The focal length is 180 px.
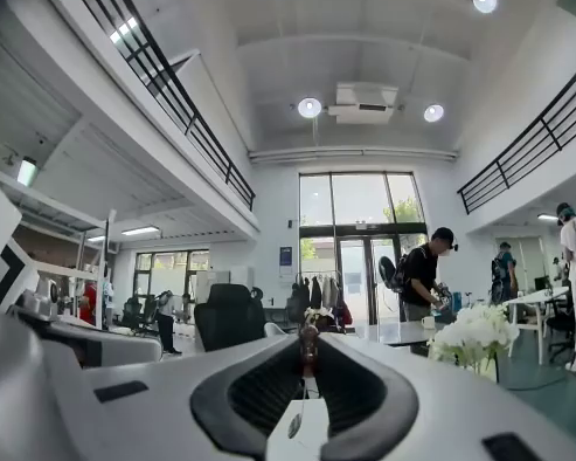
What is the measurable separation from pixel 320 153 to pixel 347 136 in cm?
105.6

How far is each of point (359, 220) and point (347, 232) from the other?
1.510 ft

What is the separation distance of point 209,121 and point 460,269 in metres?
6.336

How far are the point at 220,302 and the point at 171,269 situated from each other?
463.3 centimetres

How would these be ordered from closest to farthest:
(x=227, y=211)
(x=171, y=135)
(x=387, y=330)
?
(x=387, y=330) < (x=171, y=135) < (x=227, y=211)

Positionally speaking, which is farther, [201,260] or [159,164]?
[201,260]

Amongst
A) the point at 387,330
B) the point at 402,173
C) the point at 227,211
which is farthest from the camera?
the point at 402,173

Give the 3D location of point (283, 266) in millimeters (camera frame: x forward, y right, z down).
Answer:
(3894, -111, 793)

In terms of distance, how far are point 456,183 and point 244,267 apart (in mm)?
6026

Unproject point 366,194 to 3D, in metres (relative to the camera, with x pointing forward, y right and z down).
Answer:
(4.416, 2.061, -0.985)

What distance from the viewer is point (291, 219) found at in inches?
168.66

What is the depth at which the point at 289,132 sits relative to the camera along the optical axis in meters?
4.847

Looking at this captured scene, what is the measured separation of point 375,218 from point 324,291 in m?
2.274

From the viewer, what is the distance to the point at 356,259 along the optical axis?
3.875 m

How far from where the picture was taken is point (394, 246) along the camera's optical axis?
3.813 m

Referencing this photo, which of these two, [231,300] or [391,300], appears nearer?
[231,300]

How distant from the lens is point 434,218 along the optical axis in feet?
11.825

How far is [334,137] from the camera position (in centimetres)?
458.7

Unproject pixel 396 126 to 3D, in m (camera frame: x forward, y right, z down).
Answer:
(4.128, 2.958, -3.009)

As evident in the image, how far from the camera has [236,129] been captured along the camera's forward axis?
4.052 meters

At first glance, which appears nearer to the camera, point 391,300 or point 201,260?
point 391,300

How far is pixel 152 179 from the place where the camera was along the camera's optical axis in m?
2.243

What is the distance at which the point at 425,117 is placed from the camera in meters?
3.053
